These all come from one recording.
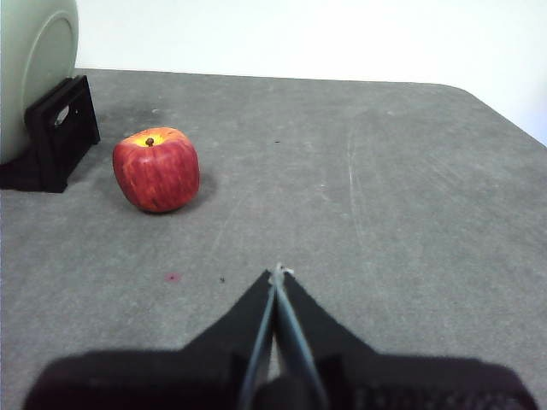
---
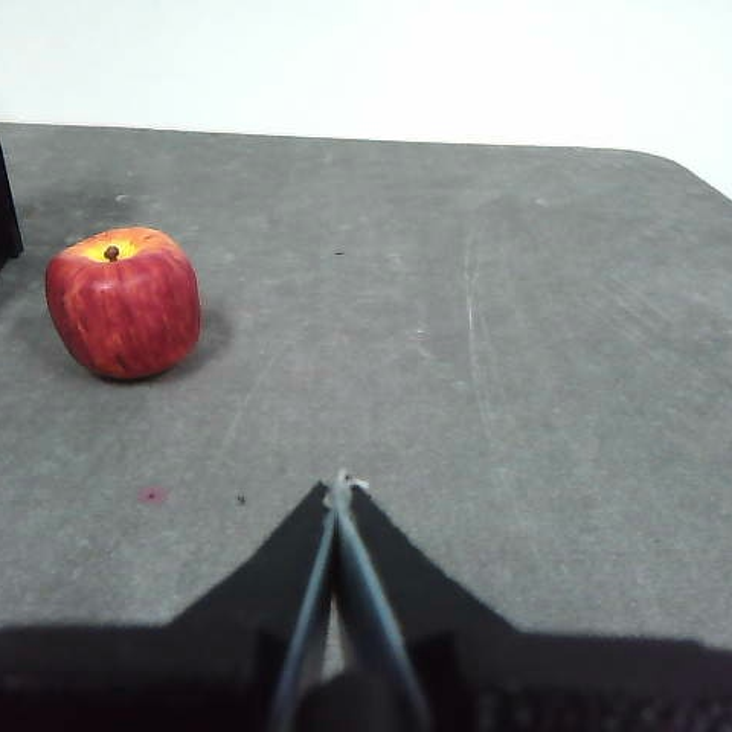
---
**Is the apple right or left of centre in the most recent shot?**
left

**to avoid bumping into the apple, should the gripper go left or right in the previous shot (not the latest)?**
right

